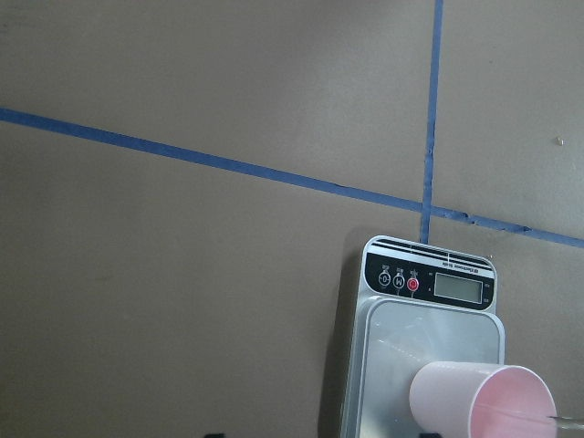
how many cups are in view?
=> There is one cup in view.
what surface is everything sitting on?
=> a plain grey-brown surface
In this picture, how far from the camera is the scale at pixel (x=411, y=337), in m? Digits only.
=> 0.365
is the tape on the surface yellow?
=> No, the tape is blue.
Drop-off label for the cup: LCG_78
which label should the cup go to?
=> The cup should go to LCG_78.
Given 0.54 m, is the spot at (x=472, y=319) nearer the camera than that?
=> Yep.
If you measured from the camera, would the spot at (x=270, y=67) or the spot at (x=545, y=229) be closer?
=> spot at (x=270, y=67)
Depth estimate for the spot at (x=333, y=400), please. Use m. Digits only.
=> 0.366
